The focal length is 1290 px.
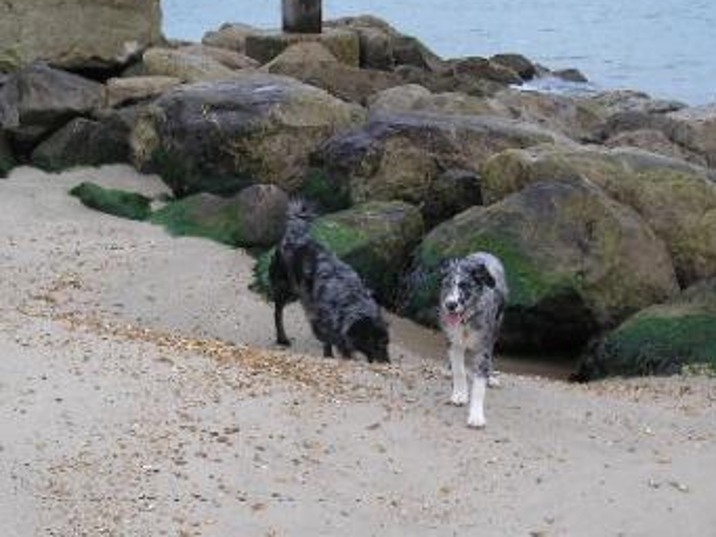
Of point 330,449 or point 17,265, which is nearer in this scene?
point 330,449

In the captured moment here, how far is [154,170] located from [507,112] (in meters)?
5.64

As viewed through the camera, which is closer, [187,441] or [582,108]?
[187,441]

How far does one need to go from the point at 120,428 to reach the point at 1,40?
436 inches

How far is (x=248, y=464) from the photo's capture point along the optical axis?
6461mm

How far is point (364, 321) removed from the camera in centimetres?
900

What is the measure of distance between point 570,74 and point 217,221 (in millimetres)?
21432

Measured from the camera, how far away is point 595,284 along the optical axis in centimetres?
990

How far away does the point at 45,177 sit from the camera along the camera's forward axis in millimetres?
13336

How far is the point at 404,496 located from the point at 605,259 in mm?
4138

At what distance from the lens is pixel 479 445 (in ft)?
23.7

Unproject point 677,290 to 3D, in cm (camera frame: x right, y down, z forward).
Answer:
(259, 18, 1037)

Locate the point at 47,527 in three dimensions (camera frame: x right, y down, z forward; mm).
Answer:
(-1342, 1120, 5544)

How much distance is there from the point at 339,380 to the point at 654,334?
2638 mm

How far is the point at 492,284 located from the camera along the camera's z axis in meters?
8.28

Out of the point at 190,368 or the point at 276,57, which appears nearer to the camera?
the point at 190,368

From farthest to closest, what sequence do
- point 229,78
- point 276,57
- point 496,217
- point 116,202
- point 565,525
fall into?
1. point 276,57
2. point 229,78
3. point 116,202
4. point 496,217
5. point 565,525

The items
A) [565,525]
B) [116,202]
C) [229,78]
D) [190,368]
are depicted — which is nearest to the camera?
[565,525]

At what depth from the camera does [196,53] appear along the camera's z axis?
58.1 feet

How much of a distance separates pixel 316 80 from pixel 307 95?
422 centimetres

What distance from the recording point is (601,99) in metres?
25.8

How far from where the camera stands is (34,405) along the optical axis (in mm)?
6583

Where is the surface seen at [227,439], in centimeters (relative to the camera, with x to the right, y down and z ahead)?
(-68, 89, 667)
